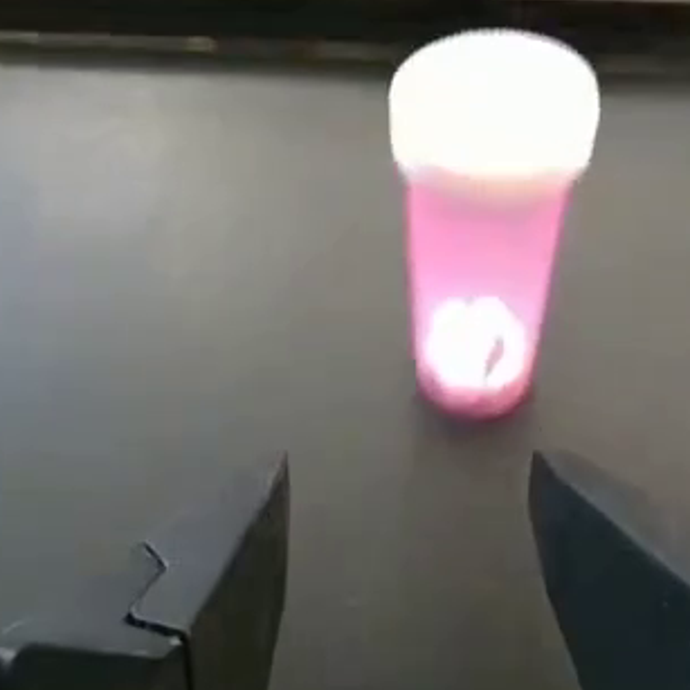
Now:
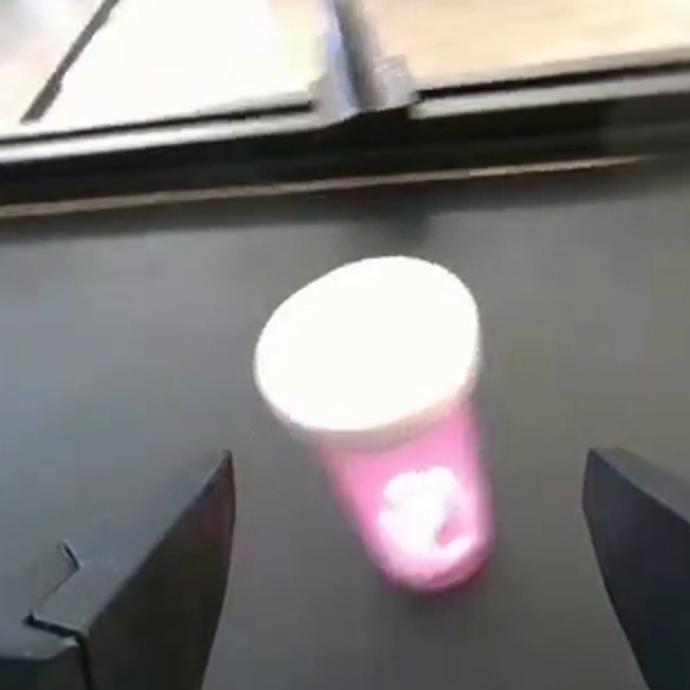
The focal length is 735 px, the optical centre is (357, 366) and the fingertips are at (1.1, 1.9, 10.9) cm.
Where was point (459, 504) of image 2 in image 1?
[506, 341]
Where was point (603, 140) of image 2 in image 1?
[666, 46]
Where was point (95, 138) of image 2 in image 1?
out of view
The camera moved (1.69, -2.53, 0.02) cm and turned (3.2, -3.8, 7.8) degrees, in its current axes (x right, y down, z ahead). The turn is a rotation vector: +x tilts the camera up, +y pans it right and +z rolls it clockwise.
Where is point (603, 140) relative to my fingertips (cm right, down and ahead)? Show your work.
Match in image 1: (666, 46)
Lens distortion: small
With the camera's turn undone = (666, 46) rotated by (-3.2, 3.8, -7.8) degrees = (672, 43)
Parallax in y = 43 - 140 = -97 px
Pixels from centre = 43 - 366 = -323 px
Depth = (focal length * move down - pixels from centre * move ahead) / parallax = (735 * (-2.53) - (-323) * 0.02) / (-97) = (-1859.55 - (-6.46)) / (-97) = -1853.09 / (-97) = 19.1 cm
Right of the camera = (x - centre x) * depth / focal length = (603 - 357) * 19.1 / 735 = 6.4 cm
Down from the camera = (y - centre y) * depth / focal length = (140 - 366) * 19.1 / 735 = -5.9 cm
Offset = (right, down, depth) - fingertips = (6.4, -5.9, 19.1) - (1.1, 1.9, 10.9) = (5.3, -7.8, 8.2) cm
If I closed now, would that point be between the fingertips? no
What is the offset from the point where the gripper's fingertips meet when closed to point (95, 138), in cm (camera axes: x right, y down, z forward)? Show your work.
Match in image 1: out of view, so can't triangulate
Estimated depth ≈ 22.0 cm
Right of the camera = (x - centre x) * depth / focal length = (95 - 357) * 22.0 / 735 = -7.8 cm
Down from the camera = (y - centre y) * depth / focal length = (138 - 366) * 22.0 / 735 = -6.8 cm
Offset = (right, down, depth) - fingertips = (-7.8, -6.8, 22.0) - (1.1, 1.9, 10.9) = (-8.9, -8.7, 11.1) cm
If I closed now, would that point be between the fingertips? no
